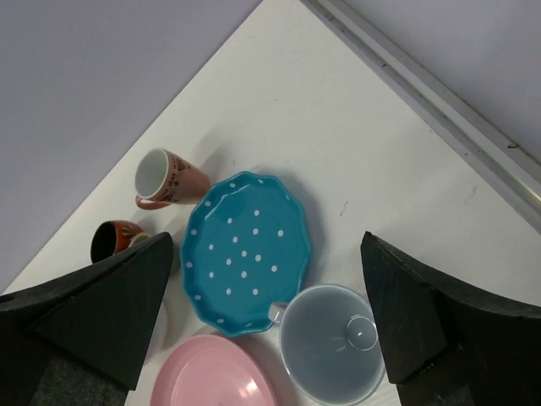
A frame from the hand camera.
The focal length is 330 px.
Question: An arrow in the image starts at the grey-beige mug at pixel (330, 344) and ends at the pink mug at pixel (167, 179). Ignoring vertical movement, which way does it point, left or right?
Answer: left

Question: To hold on to the pink mug at pixel (167, 179) for as long as possible while panning, which way should the camera go, right or left?
Answer: left

